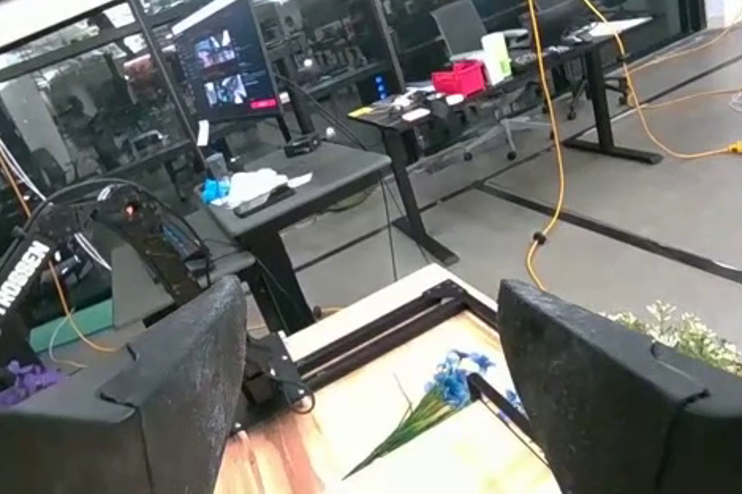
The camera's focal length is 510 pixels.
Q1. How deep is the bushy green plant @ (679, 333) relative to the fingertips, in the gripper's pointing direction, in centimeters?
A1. The bushy green plant @ (679, 333) is 25.0 cm ahead.

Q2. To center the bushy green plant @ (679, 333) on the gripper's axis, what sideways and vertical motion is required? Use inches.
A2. To center the bushy green plant @ (679, 333) on the tool axis, the gripper moves 10.5 in to the right and 7.1 in down.

